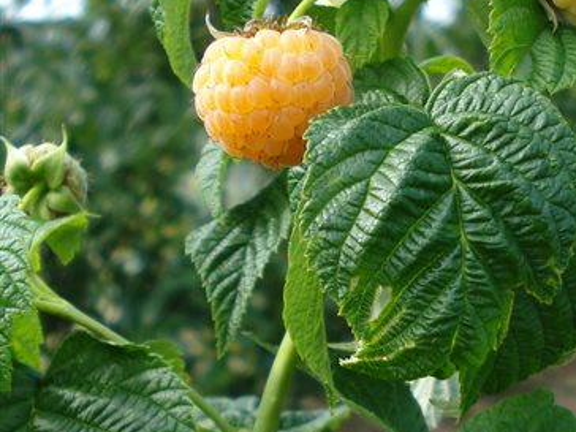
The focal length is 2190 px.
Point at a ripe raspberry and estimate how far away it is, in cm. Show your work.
Position in the image: (269, 89)
Edges: (204, 125), (342, 49)
Span in pixels = sqrt((342 - 204)**2 + (125 - 49)**2) = 158 px
Actual span ~ 2.2 cm
Distance = focal length * actual span / span in pixels = 2190 * 2.2 / 158 = 30.5 cm
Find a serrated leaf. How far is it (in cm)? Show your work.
Position in the image: (443, 217)
Edges: (345, 315), (554, 106)
Span in pixels = sqrt((554 - 345)**2 + (315 - 106)**2) = 296 px
Actual span ~ 3.9 cm
Distance = focal length * actual span / span in pixels = 2190 * 3.9 / 296 = 28.9 cm
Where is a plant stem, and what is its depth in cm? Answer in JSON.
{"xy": [272, 399], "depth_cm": 35.5}
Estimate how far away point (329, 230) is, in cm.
29.1
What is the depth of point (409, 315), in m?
0.290
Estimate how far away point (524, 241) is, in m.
0.291
